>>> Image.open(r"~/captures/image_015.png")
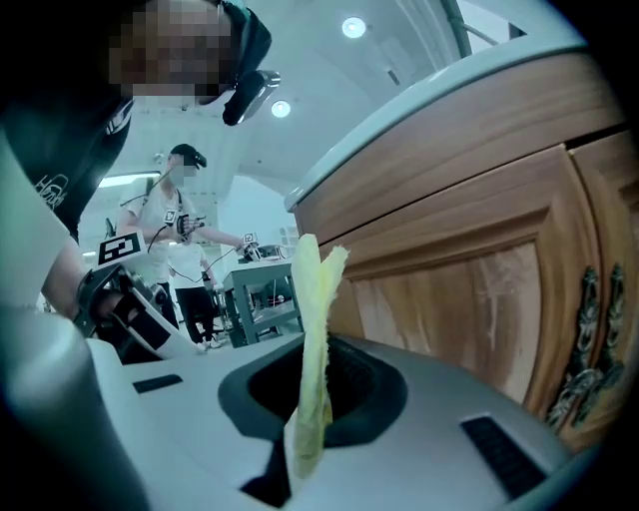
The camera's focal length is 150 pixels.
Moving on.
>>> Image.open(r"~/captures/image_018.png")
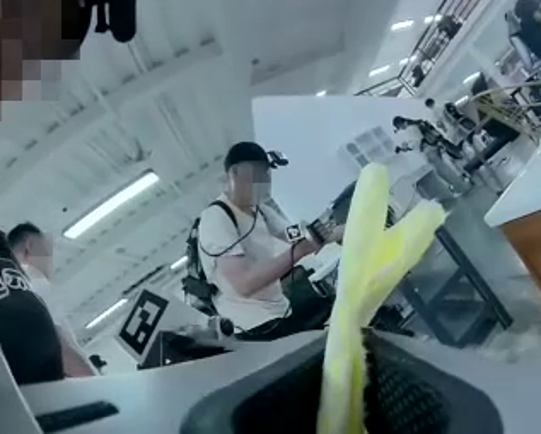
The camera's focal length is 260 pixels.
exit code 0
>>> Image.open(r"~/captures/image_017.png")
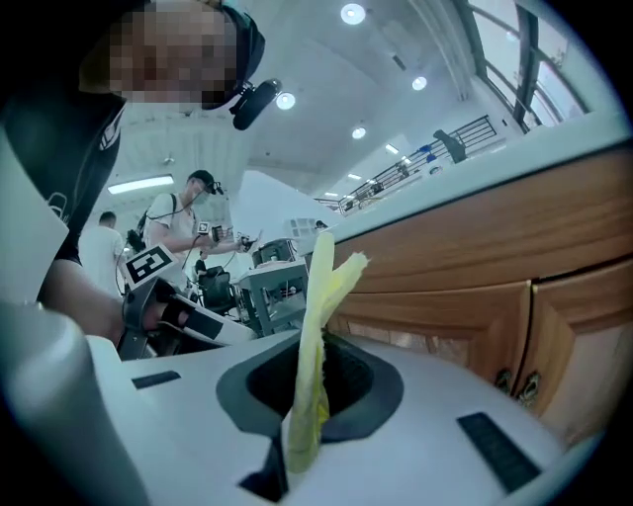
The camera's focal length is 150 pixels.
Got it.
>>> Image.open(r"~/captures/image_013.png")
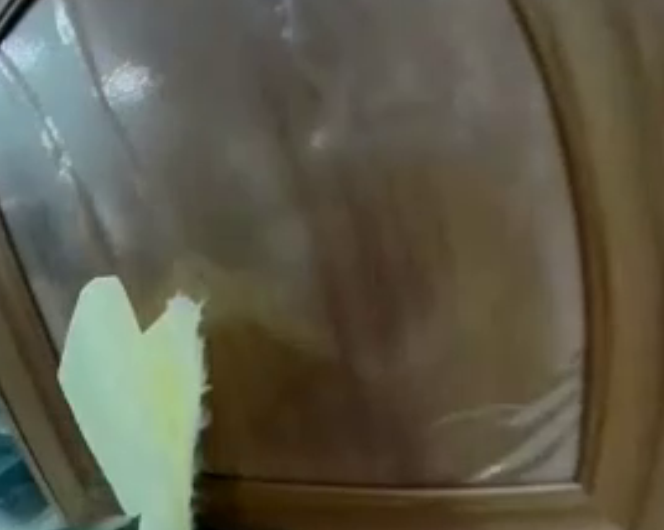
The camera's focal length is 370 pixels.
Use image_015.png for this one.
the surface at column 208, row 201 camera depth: 282.6 cm
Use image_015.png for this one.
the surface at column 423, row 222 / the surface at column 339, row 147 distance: 11.5 cm
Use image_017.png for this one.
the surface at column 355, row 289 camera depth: 19.2 cm
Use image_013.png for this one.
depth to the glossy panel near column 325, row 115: 7.9 cm
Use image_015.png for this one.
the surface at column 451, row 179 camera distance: 7.8 cm
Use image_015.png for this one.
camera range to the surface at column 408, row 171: 9.9 cm
